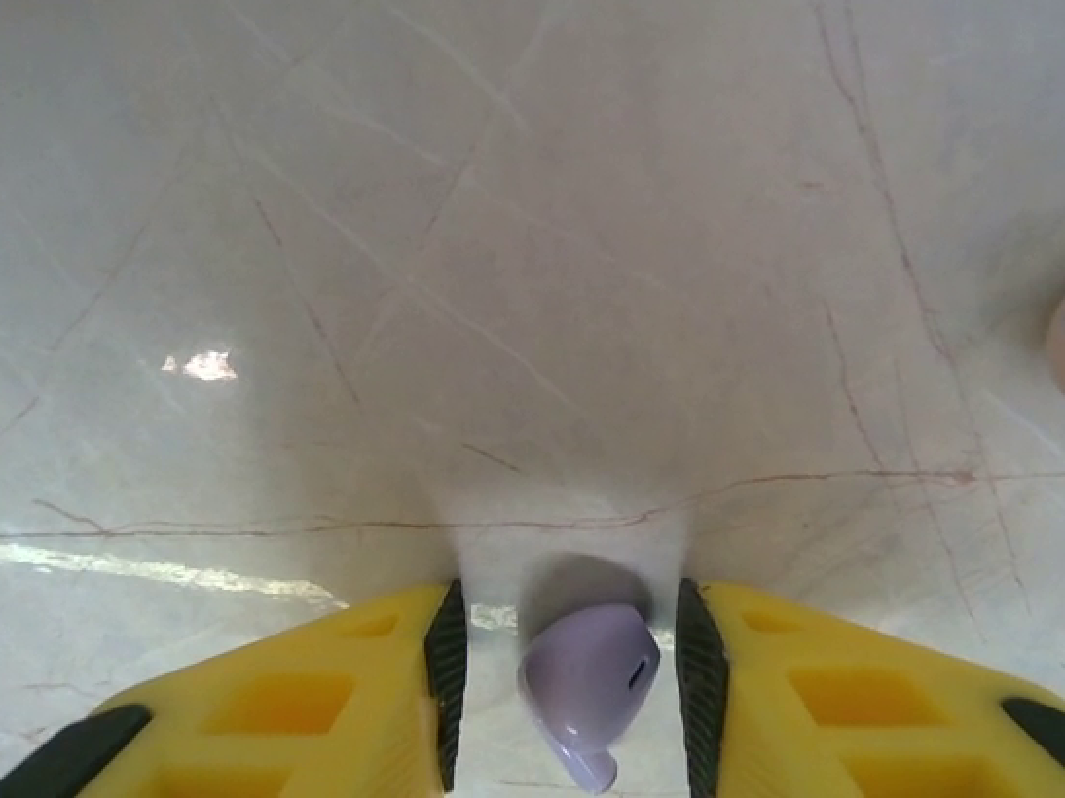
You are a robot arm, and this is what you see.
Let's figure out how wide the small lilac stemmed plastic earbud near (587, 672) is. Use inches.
0.5 in.
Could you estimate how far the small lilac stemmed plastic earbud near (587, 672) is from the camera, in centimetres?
8.5 cm.
